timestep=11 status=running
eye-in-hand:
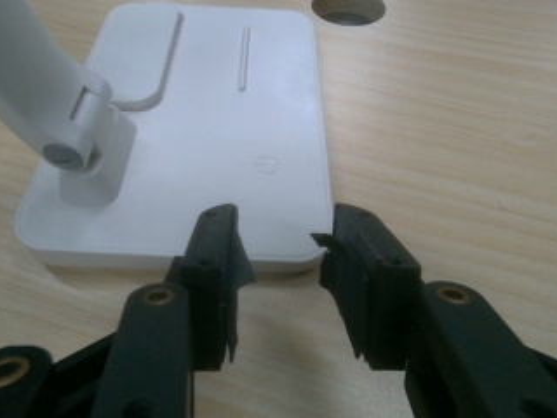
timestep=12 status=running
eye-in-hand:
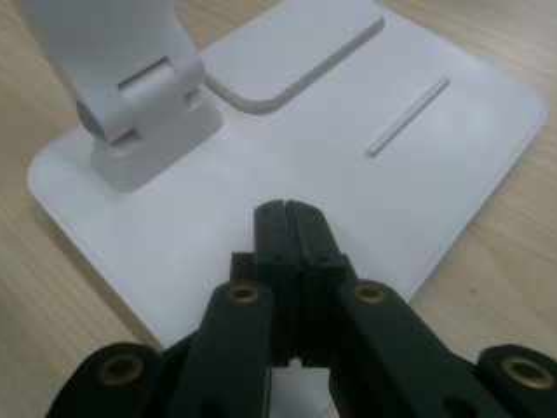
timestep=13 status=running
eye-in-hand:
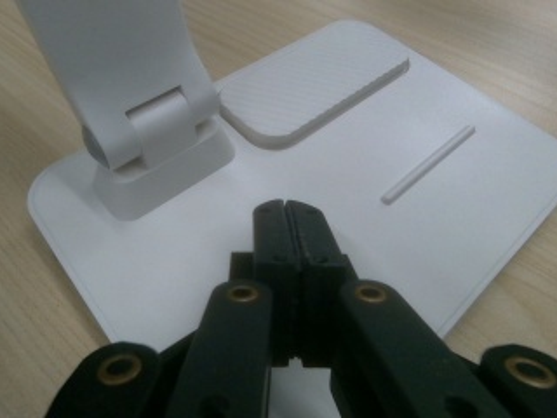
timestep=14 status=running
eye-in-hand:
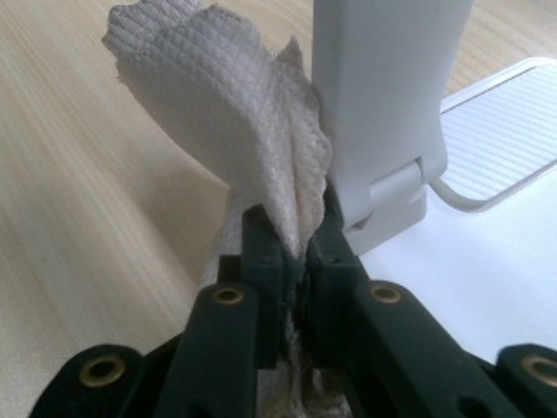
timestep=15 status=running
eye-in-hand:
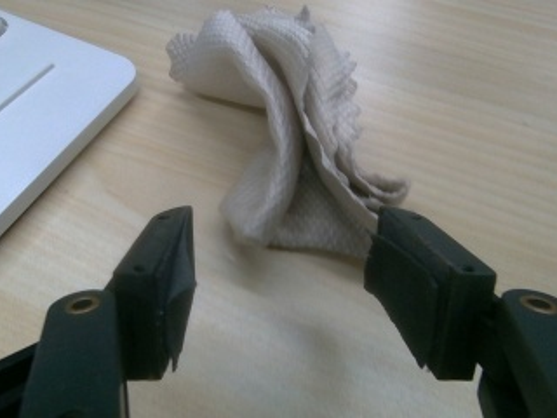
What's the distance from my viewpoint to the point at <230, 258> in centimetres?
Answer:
14.8
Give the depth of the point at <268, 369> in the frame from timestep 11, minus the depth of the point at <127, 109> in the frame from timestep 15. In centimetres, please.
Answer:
-6.1
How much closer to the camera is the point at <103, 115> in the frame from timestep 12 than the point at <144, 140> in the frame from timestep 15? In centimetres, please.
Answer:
7.4
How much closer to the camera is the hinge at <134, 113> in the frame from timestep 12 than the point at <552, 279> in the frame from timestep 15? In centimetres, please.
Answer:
4.7
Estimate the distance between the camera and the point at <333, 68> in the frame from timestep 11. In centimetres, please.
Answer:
22.2
